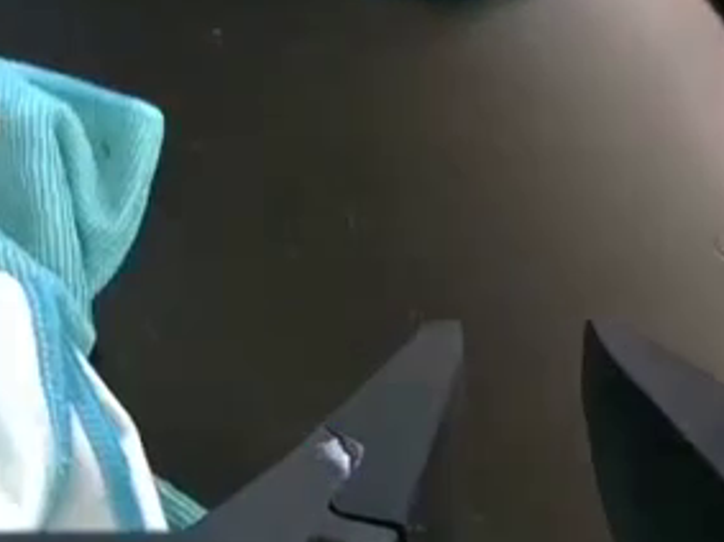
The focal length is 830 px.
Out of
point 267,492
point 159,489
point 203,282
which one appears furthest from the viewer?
point 203,282

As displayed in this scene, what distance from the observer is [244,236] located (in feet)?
0.918

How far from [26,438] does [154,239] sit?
89 mm

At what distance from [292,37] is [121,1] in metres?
0.059

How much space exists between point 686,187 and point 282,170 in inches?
6.35

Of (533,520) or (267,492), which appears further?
(533,520)

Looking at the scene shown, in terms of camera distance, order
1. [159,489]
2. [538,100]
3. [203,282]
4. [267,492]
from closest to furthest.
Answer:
[267,492]
[159,489]
[203,282]
[538,100]

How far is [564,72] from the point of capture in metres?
0.325

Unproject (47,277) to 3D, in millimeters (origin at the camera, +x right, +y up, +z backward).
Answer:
(-83, -1, -234)

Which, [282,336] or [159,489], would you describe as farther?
[282,336]

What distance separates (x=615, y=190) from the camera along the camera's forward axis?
315 millimetres

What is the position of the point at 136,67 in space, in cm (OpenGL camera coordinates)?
(-7.5, 6.9, -28.8)

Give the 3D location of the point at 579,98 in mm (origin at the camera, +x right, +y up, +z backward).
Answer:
(87, 69, -323)

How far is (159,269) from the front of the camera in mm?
271

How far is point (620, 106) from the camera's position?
32.7 centimetres

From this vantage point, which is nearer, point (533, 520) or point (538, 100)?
point (533, 520)

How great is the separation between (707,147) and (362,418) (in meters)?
0.299

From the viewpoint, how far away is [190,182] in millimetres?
281

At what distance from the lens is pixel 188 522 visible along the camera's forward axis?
0.801 ft

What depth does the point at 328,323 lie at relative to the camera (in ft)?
0.911

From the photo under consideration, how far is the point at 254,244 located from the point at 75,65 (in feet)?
0.275

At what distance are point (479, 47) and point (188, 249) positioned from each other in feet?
0.450

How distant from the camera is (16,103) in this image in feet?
0.829
